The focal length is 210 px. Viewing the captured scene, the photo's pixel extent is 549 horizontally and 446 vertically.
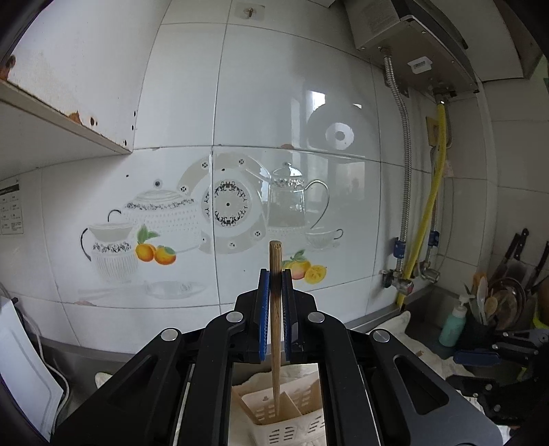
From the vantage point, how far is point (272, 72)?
29.3 cm

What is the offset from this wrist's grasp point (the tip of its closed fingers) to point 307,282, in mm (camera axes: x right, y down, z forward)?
(56, 76, 243)

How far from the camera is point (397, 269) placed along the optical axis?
41.8cm

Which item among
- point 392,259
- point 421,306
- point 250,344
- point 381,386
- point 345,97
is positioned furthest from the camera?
point 421,306

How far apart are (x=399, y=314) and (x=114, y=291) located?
644mm

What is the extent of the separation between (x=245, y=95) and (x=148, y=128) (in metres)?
0.157

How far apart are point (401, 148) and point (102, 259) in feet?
2.087

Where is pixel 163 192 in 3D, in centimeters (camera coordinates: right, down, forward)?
(-16.1, -4.2, 27.0)

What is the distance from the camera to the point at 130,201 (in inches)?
9.95

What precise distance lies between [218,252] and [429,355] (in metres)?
0.583

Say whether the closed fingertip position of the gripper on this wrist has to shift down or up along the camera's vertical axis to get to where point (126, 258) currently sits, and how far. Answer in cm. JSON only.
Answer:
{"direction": "down", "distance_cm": 2.2}

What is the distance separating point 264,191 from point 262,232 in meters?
0.062

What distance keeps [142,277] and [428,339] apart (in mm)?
731

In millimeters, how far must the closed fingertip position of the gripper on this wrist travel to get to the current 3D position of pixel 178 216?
212

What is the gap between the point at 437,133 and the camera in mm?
450

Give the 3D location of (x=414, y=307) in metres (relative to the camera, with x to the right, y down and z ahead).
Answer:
(0.405, 0.253, 0.490)

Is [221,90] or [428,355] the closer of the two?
[221,90]

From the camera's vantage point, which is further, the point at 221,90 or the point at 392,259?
the point at 392,259

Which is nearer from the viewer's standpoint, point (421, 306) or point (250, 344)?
point (250, 344)

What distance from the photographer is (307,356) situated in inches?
2.58

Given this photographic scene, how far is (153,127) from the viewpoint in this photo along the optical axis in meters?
0.248

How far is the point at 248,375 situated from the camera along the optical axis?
33.4 centimetres

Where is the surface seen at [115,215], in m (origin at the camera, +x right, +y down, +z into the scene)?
(-0.239, -0.009, 0.246)

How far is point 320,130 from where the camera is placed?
33.8cm

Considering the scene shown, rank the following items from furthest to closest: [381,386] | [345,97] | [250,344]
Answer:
[345,97], [250,344], [381,386]

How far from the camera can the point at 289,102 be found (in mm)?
312

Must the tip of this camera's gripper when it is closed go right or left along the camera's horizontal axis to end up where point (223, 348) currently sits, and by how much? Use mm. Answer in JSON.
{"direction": "left", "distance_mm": 18}
